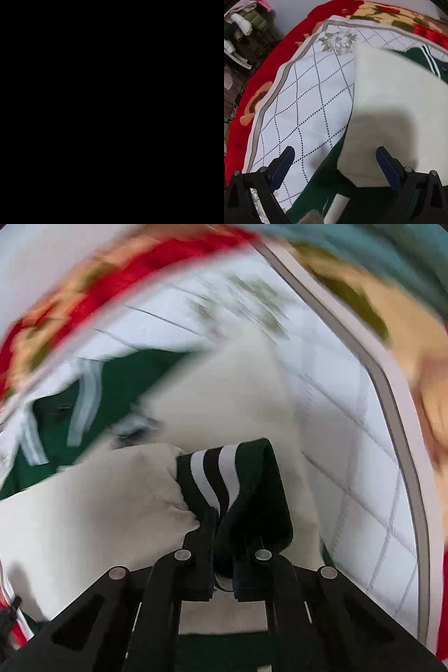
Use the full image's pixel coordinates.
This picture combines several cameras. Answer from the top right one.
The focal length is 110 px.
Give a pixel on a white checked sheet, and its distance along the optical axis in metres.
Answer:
[306, 96], 0.207 metres

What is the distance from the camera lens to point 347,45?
25.0cm

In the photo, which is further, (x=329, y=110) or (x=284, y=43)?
(x=284, y=43)

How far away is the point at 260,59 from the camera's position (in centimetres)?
113.5

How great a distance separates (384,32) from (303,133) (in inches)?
15.38

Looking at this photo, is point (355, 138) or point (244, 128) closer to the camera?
point (355, 138)

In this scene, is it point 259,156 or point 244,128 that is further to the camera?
point 244,128

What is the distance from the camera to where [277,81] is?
0.789 ft

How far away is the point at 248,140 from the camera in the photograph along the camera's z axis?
19.2 centimetres

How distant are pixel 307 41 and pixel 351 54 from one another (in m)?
0.173

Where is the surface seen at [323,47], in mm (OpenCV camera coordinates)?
(-36, -187, 263)

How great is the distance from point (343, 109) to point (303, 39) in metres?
0.306

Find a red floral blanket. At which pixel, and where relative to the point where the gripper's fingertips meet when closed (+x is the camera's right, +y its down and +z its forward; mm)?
[253,96], offset (-250, -91, 119)

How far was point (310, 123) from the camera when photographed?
18.4 centimetres

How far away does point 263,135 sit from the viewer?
0.191 m

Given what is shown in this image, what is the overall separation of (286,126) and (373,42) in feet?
1.021

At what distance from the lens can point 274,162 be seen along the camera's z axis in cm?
7.0

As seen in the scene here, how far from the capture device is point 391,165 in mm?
70

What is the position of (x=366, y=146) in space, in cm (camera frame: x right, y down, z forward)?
(3.9, 4.3, 12.6)
